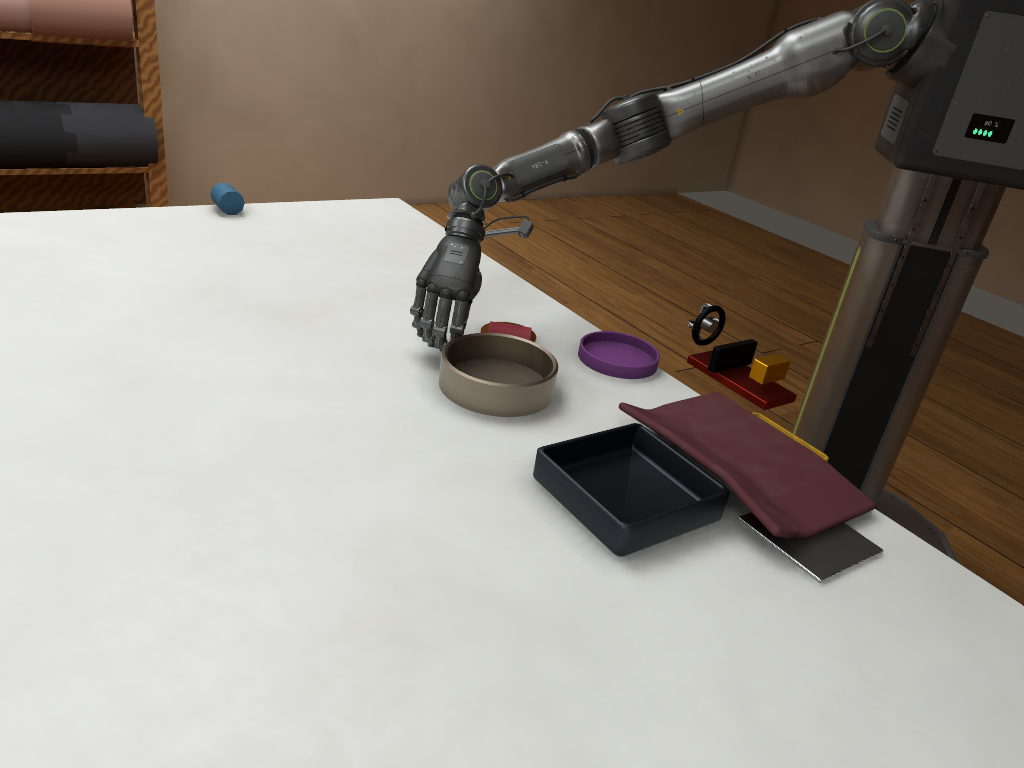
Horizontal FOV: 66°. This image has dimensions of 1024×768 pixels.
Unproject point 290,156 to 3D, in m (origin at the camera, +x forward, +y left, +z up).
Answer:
(4.109, 1.150, 1.181)

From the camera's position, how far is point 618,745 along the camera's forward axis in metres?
0.688

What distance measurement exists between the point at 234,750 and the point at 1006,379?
3.769 metres

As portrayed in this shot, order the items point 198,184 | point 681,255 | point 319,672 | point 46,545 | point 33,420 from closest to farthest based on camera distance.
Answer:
point 319,672 < point 46,545 < point 33,420 < point 198,184 < point 681,255

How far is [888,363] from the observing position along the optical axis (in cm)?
174.1

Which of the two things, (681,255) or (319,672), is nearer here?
(319,672)

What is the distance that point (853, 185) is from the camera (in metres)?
5.259

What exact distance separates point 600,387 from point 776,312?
285.2 cm

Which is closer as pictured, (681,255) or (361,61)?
(361,61)

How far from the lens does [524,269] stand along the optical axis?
3.917m

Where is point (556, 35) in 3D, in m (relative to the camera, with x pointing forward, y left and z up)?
(4.653, -0.262, 2.048)

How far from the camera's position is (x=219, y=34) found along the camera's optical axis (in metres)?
3.663

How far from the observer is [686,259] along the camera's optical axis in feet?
14.516

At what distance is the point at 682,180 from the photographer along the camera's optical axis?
5.796 meters

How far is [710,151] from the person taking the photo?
5819mm

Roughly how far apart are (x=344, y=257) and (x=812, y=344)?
2567 mm

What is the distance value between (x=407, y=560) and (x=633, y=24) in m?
4.810

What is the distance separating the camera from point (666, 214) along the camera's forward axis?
5.235 meters

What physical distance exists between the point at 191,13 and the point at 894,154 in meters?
3.283

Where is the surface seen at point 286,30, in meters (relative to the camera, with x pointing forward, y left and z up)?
(3.816, 1.087, 1.704)

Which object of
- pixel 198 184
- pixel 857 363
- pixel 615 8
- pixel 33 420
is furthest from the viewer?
pixel 615 8

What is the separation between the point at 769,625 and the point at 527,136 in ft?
14.439

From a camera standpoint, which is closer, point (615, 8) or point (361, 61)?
point (361, 61)
